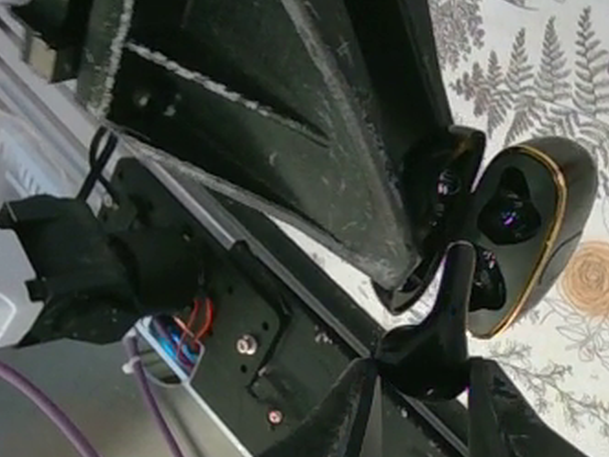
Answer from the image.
What's the distance from my viewpoint to pixel (457,333)? Roughly is fine. -> It's about 137 mm away.
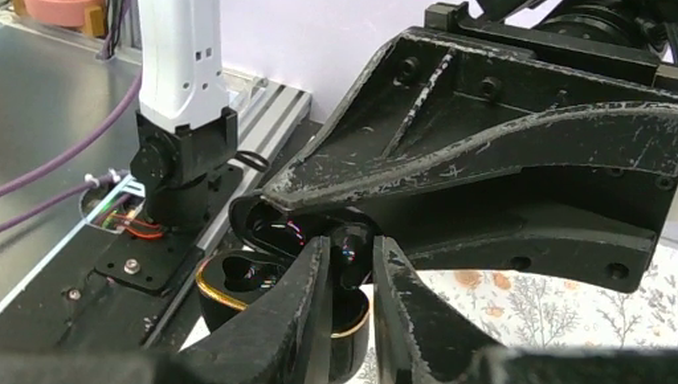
What's the distance from my viewpoint to pixel (310,363)? Roughly is fine. -> It's about 88 mm away.
